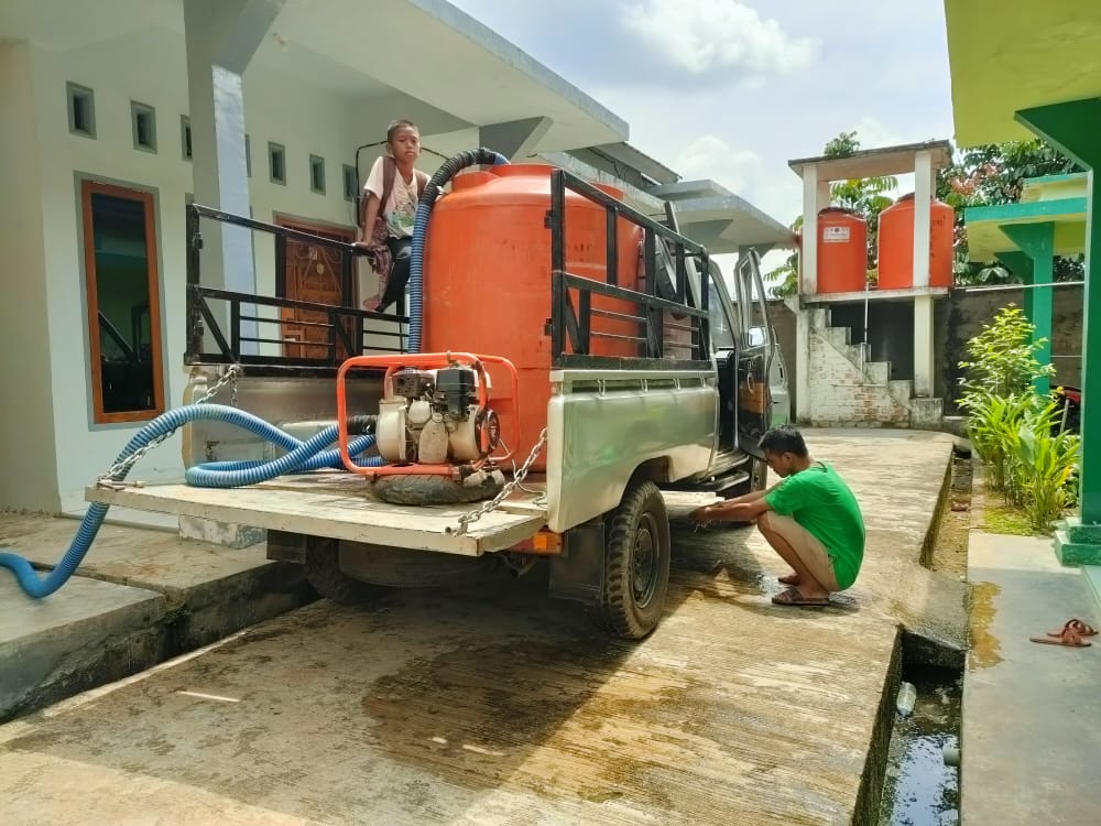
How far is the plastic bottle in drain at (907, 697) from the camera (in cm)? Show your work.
Endpoints: (910, 682), (902, 717)
Actual span ≈ 16.2 cm
Span in pixels = √((910 - 902)² + (717 - 682)²) = 36 px
Focal length ≈ 810 px
Depth = focal length × actual span / span in pixels = 810 × 16.2 / 36 = 364.5 cm
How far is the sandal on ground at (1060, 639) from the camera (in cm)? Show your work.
Endpoints: (1029, 639), (1090, 642)
Actual span ≈ 27.6 cm
Span in pixels = √((1090 - 1029)² + (642 - 639)²) = 61 px
Depth = focal length × actual span / span in pixels = 810 × 27.6 / 61 = 366.5 cm
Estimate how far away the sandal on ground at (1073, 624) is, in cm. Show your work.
Endpoints: (1047, 633), (1097, 634)
Actual span ≈ 23.5 cm
Span in pixels = √((1097 - 1047)² + (634 - 633)²) = 50 px
Depth = focal length × actual span / span in pixels = 810 × 23.5 / 50 = 380.7 cm
